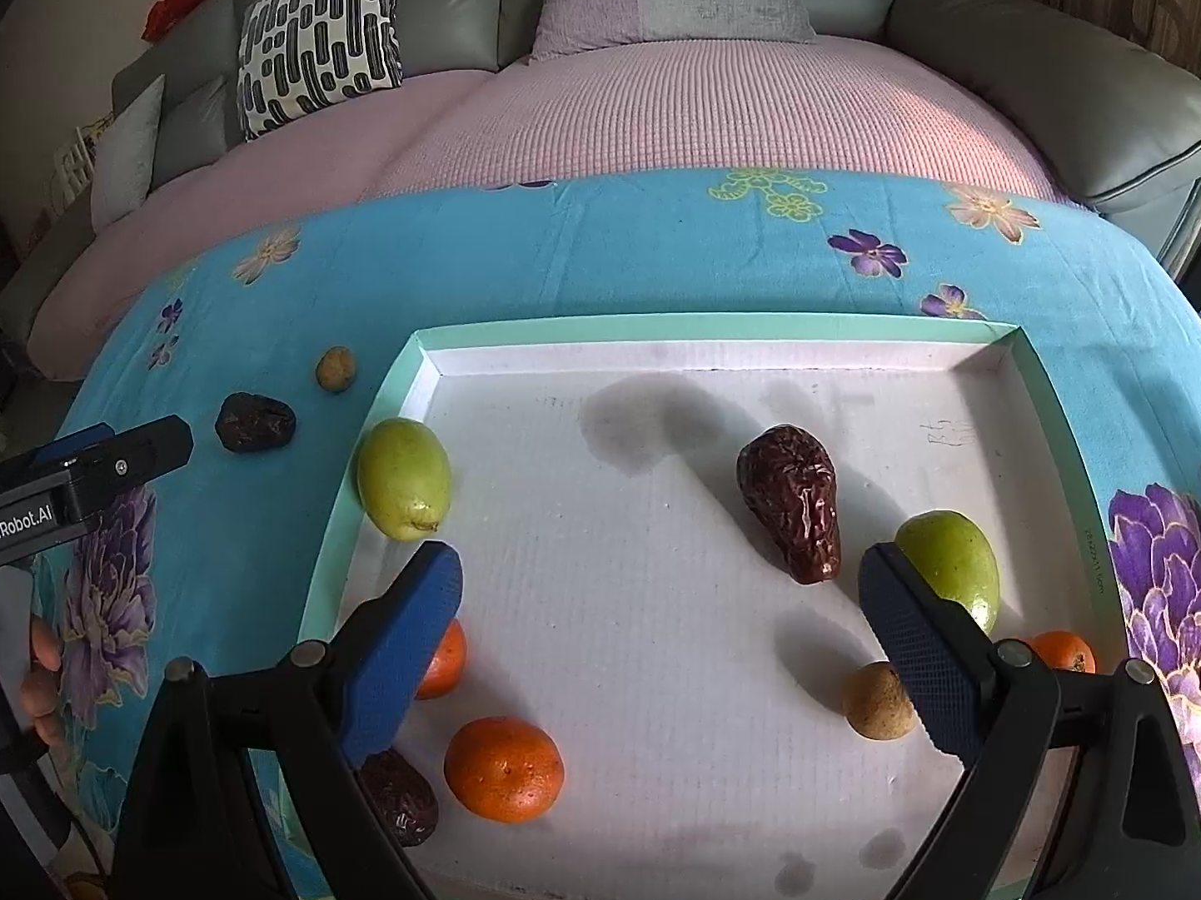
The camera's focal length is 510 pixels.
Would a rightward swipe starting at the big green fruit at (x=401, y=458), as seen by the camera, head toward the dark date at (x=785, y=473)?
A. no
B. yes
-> B.
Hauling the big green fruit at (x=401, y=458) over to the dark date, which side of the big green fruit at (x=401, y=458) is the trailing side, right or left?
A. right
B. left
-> B.
